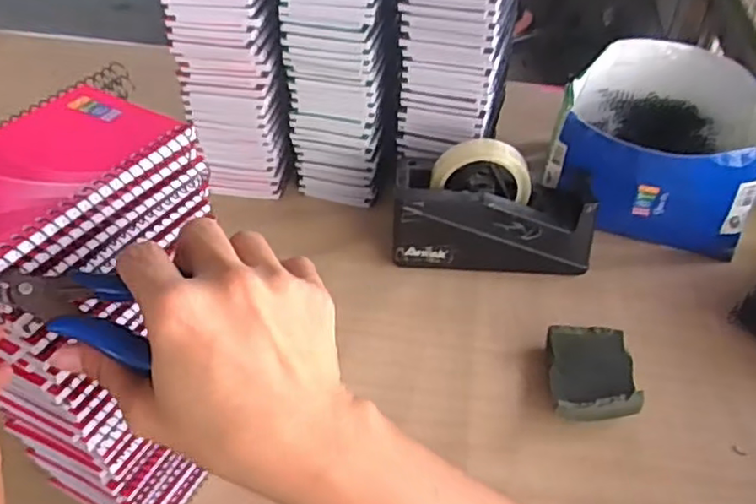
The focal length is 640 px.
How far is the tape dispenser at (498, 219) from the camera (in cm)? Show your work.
Endpoints: (393, 203), (595, 213)
Actual size ≈ 21.1 cm
Size in the image = √((595 - 393)² + (213 - 203)²) = 202 px
Distance from the camera = focal length · actual size / size in the image = 640 · 21.1 / 202 = 66.9 cm
